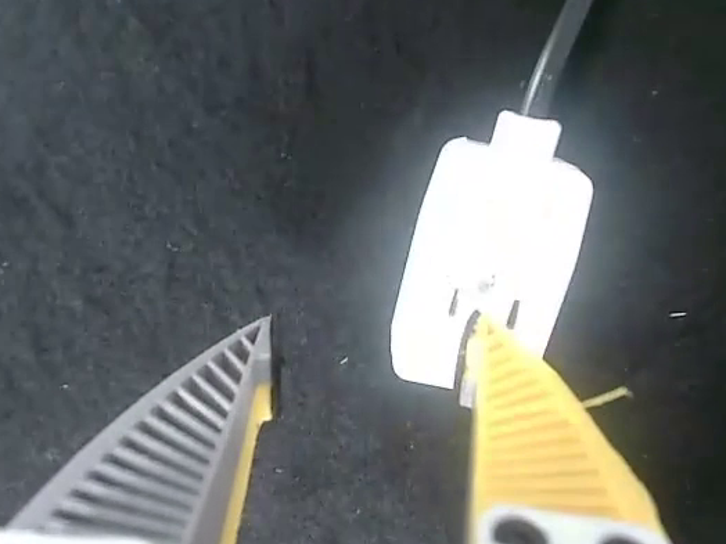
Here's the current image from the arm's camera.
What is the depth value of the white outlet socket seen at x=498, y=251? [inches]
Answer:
Approximately 4.9 inches.
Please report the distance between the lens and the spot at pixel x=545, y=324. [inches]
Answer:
It's 5.1 inches away.
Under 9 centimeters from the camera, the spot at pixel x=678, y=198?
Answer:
No.
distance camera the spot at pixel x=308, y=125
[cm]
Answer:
Its depth is about 13.3 centimeters.
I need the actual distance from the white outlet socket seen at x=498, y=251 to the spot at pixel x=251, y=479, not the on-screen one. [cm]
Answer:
About 8.8 centimeters.
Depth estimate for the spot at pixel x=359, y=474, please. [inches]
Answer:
Roughly 6.3 inches.
